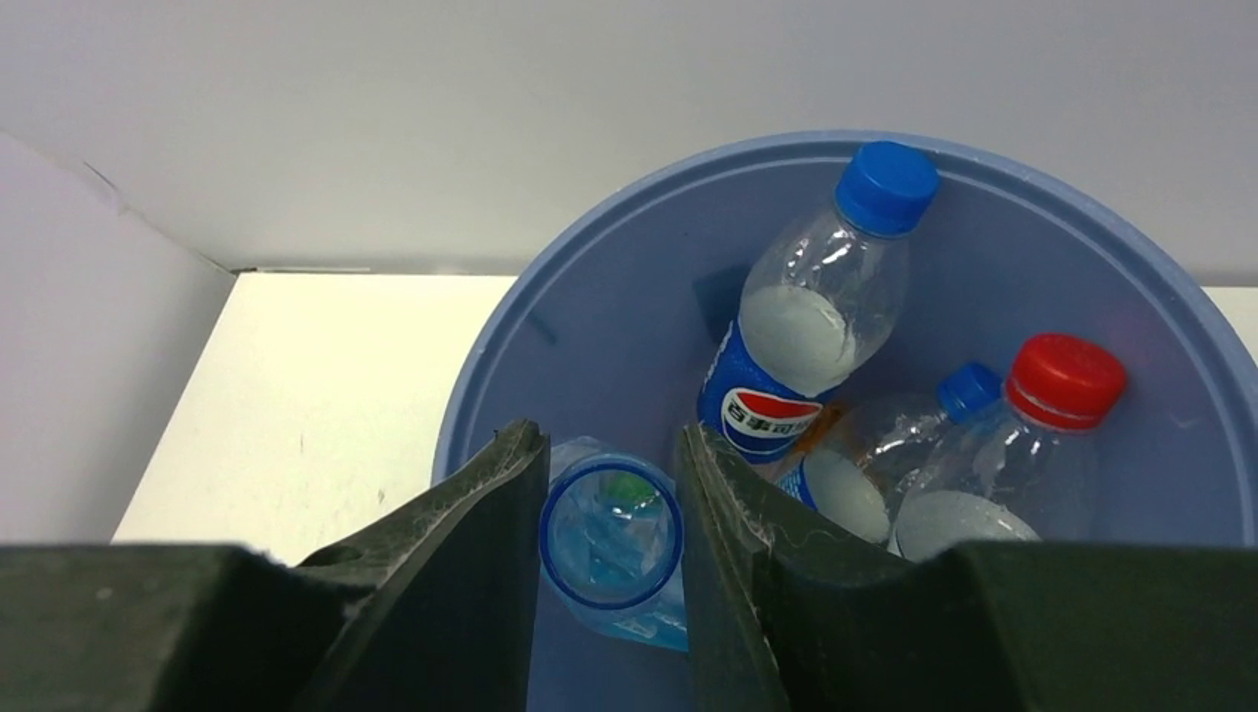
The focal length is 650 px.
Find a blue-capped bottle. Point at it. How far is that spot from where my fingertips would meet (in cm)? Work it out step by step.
Where the fingertips would meet: pixel (611, 434), depth ≈ 14.9 cm
Blue-capped bottle: pixel (827, 281), depth ≈ 23.4 cm
Forward = object depth − fingertip depth = 23.4 − 14.9 = 8.5 cm
Right of the fingertips ≈ 7.7 cm
Down from the fingertips ≈ -4.5 cm
Total distance = √(forward² + right² + down²) = √(8.5² + 7.7² + (-4.5)²) = 12.3 cm
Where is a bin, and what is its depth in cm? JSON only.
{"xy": [1033, 263], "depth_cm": 22.1}
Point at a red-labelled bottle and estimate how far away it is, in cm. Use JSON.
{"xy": [1002, 485], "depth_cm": 23.4}
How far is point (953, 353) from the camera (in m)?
0.270
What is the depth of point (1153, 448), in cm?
19.9
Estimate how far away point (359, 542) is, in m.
0.077
